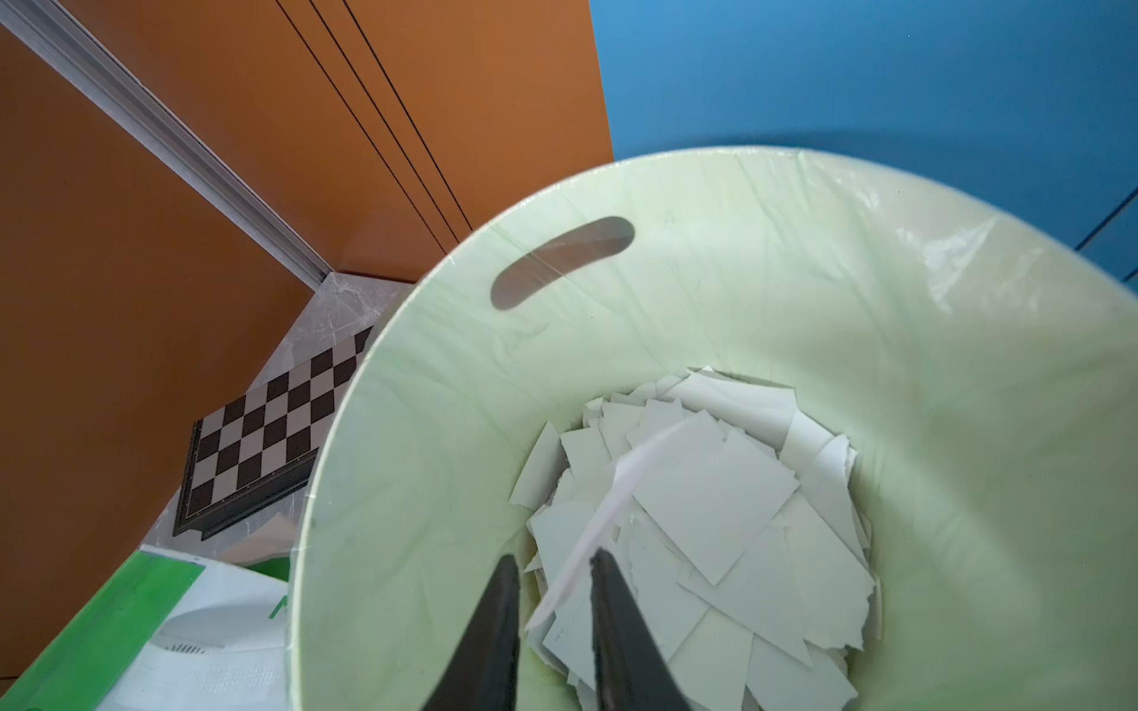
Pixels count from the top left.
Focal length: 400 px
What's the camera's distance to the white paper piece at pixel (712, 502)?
Depth: 296mm.
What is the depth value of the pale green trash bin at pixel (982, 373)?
It's about 149mm away.
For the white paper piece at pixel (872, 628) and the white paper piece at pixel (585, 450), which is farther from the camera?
It's the white paper piece at pixel (585, 450).
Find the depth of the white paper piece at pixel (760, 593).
I'd estimate 256mm.
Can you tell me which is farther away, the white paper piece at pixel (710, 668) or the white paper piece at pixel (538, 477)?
The white paper piece at pixel (538, 477), by depth.
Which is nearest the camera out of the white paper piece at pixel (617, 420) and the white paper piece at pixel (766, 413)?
The white paper piece at pixel (766, 413), I think.
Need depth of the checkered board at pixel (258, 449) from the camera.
Somewhere near 525mm.
